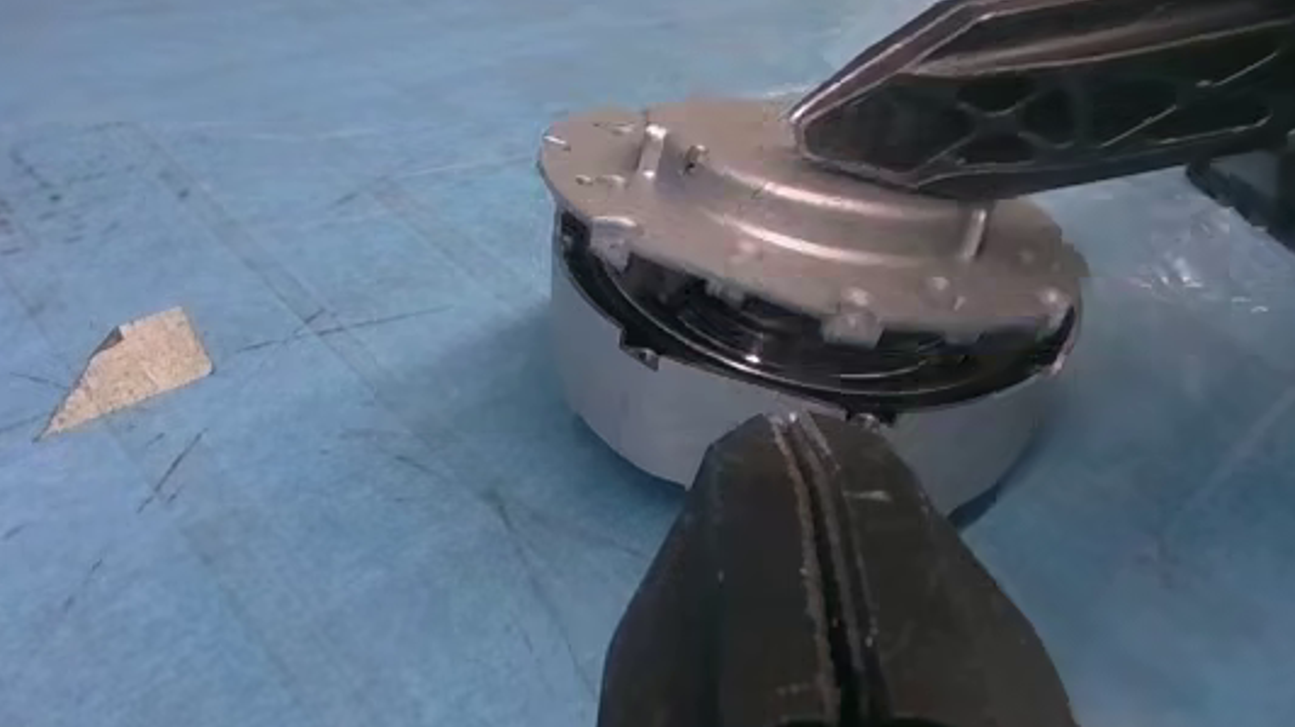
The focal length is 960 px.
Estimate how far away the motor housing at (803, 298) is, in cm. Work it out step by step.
Actual size ≈ 8.9 cm
Edges: (549, 271), (1078, 328)
Size in the image = √((1078 − 549)² + (328 − 271)²) = 532 px
Depth = focal length × actual size / size in the image = 960 × 8.9 / 532 = 16.1 cm
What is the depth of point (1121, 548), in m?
0.17
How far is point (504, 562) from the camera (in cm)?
15.0
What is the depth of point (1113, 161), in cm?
14.0
